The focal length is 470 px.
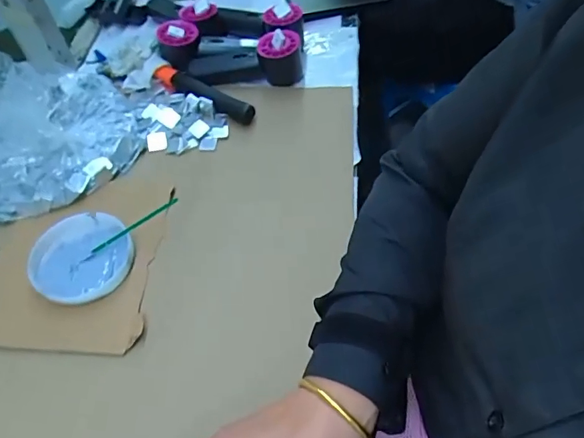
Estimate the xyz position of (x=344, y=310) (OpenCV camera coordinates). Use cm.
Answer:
(3.7, 6.6, 33.5)

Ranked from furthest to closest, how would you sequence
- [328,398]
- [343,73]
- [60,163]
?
[343,73] → [60,163] → [328,398]

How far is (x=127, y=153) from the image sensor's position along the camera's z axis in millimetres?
570

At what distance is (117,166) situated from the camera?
0.56 m

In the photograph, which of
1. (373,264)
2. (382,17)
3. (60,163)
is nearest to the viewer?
(373,264)

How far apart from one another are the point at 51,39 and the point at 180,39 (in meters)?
0.17

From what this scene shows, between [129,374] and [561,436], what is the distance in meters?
0.35

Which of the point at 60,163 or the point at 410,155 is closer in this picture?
the point at 410,155

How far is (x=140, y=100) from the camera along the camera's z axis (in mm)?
642

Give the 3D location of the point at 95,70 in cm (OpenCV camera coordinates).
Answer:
(-26.9, -20.3, 64.1)

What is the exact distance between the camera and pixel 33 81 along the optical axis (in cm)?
52.3

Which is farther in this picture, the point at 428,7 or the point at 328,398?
the point at 428,7

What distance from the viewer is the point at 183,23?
0.67m

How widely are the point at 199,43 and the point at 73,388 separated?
46.6 cm

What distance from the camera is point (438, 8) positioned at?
0.89 m

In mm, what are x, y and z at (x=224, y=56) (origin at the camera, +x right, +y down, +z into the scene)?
(-94, -228, 655)

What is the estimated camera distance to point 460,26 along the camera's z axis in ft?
3.20

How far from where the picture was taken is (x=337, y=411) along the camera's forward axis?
0.29 meters

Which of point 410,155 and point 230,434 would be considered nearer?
point 230,434

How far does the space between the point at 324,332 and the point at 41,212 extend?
368 mm

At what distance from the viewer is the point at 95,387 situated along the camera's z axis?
41.8 cm

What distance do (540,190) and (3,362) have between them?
453 millimetres

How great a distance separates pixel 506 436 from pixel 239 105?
1.555ft
